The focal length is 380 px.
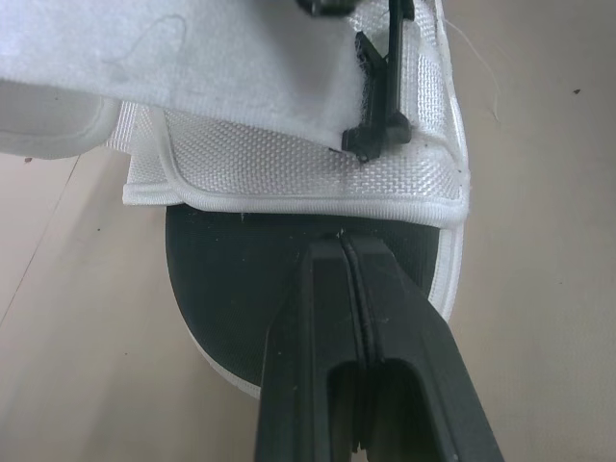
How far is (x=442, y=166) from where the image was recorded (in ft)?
0.313

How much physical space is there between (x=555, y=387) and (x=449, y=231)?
5.8 centimetres

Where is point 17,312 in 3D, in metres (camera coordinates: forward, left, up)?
(0.231, 0.180, -0.050)

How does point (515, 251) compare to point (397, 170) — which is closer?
point (397, 170)

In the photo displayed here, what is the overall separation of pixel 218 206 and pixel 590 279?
117 mm

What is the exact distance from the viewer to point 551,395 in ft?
0.355

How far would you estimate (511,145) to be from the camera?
15.0cm

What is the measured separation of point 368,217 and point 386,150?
1.7cm

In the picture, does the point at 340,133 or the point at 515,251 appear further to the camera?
the point at 515,251

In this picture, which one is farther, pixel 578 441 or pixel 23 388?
pixel 23 388

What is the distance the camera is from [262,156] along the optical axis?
0.339ft

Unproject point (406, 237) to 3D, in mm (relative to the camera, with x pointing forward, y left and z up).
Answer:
(93, -24, -2)

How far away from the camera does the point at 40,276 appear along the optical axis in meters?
0.237

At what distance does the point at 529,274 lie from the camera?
0.408 ft

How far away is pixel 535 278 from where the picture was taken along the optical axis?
123 mm

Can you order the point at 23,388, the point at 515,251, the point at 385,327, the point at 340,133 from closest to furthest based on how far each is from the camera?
1. the point at 385,327
2. the point at 340,133
3. the point at 515,251
4. the point at 23,388

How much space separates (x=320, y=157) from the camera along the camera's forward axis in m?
0.097

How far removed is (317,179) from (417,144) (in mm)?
26

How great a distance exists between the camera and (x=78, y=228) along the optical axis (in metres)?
0.244

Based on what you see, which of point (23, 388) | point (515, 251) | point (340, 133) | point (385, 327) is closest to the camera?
point (385, 327)

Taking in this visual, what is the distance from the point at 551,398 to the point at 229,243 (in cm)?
10.3

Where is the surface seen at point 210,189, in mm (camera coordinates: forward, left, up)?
(107, 28, 12)

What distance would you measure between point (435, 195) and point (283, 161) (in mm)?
40
